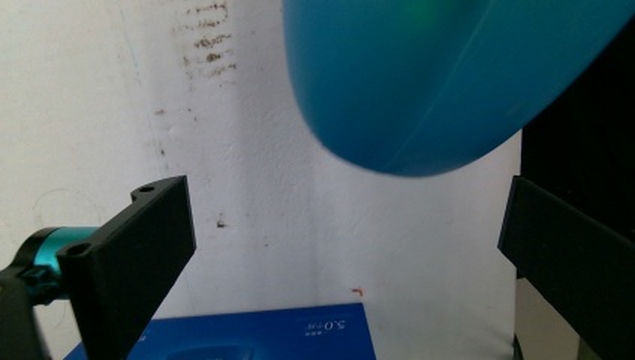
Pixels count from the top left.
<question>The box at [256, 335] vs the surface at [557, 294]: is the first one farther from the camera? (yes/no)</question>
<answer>Yes</answer>
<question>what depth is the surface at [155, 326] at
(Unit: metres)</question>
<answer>0.291</answer>
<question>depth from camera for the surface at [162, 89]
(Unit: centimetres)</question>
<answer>25.3</answer>
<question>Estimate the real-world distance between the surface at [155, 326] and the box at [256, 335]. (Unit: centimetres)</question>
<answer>10.0</answer>
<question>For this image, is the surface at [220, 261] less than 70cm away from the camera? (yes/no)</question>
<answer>Yes</answer>
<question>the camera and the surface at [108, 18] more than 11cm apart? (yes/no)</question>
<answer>Yes</answer>
